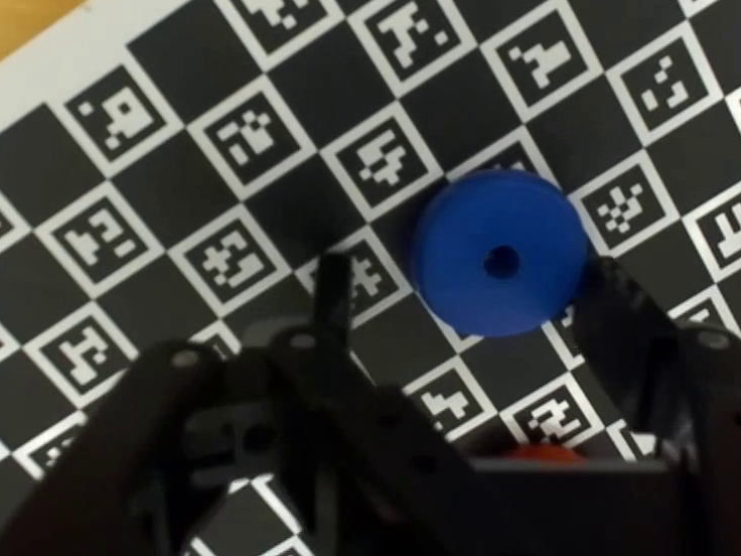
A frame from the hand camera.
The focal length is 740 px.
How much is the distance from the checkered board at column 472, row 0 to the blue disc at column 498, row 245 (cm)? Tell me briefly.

Approximately 5.1 centimetres.

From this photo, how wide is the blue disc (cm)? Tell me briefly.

Around 3.7 centimetres across.

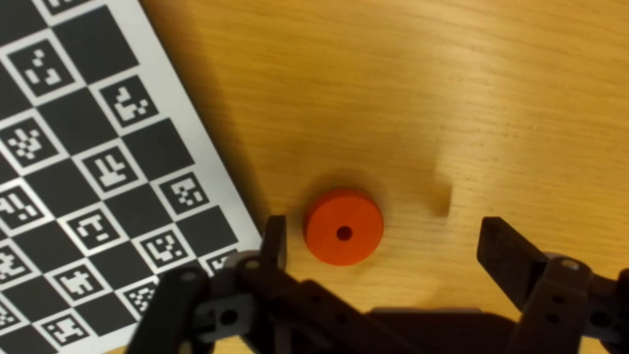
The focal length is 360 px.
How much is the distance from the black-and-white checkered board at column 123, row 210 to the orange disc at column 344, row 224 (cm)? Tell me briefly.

Approximately 9.3 centimetres.

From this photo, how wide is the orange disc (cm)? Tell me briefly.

Around 3.7 centimetres across.

